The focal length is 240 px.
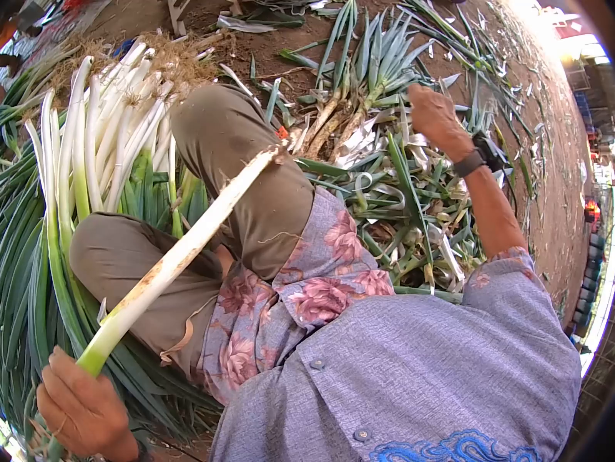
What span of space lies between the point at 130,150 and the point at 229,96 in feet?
0.925

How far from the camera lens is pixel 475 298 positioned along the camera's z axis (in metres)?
0.233

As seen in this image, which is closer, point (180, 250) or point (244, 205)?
point (180, 250)

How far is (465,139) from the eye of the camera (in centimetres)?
28.2

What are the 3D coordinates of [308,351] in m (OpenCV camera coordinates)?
(0.003, 0.115, 0.206)

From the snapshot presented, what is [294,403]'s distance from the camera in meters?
0.164

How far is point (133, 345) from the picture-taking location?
0.309m

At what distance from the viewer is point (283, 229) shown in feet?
0.941

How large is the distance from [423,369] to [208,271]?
440 millimetres

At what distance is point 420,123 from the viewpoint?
307 mm

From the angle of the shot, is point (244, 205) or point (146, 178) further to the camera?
point (146, 178)

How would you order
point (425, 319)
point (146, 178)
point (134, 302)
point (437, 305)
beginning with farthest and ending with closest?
point (146, 178), point (437, 305), point (425, 319), point (134, 302)

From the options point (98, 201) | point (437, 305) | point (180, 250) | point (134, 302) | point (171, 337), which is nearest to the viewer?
point (134, 302)

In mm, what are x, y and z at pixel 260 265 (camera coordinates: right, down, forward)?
(-68, 49, 333)

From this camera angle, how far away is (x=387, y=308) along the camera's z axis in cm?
23.2

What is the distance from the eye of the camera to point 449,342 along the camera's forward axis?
16.8 centimetres

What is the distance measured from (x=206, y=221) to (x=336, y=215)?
7.64 inches

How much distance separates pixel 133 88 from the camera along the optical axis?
0.993 feet

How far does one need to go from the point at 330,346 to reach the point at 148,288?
0.166m

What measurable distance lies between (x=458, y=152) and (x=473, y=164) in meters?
0.028

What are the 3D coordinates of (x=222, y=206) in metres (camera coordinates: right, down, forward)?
(-0.065, -0.019, 0.173)

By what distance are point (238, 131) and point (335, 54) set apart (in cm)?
67.4

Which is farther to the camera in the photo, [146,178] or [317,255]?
[146,178]
